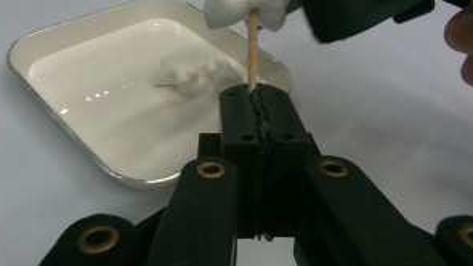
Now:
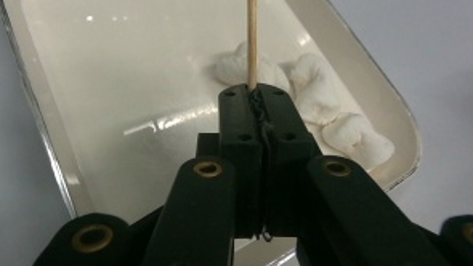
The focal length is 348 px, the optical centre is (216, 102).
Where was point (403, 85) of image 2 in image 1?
[286, 53]
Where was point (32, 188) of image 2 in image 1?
[69, 164]
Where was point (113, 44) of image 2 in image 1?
[89, 85]
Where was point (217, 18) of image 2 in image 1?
[148, 53]
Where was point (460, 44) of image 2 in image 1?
hidden
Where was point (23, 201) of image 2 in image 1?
[67, 171]
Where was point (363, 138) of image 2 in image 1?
hidden
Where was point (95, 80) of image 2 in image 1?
[85, 106]
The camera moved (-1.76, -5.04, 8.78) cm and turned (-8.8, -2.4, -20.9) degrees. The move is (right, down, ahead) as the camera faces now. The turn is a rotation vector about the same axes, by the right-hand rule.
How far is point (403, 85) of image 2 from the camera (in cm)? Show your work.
Same point in image 1: (286, 53)
Lens distortion: small
Without the rotation = (286, 53) rotated by (8.8, 2.4, 20.9) degrees = (327, 30)
Parallax in x = 327 − 403 = -76 px
Pixels from centre = 327 − 216 = 111 px
Depth = (focal length × move right − pixels from centre × move ahead) ÷ parallax = (348 × (-1.76) − 111 × 8.78) ÷ (-76) = (-612.48 − 974.58) ÷ (-76) = -1587.06 ÷ (-76) = 20.9 cm
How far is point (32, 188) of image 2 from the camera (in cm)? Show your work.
Same point in image 1: (69, 164)
Lens distortion: small
Without the rotation = (69, 164) rotated by (8.8, 2.4, 20.9) degrees = (84, 58)
Parallax in y = 58 − 188 = -130 px
Pixels from centre = 58 − 102 = -44 px
Depth = (focal length × move down − pixels from centre × move ahead) ÷ parallax = (348 × (-5.04) − (-44) × 8.78) ÷ (-130) = (-1753.92 − (-386.32)) ÷ (-130) = -1367.6 ÷ (-130) = 10.5 cm
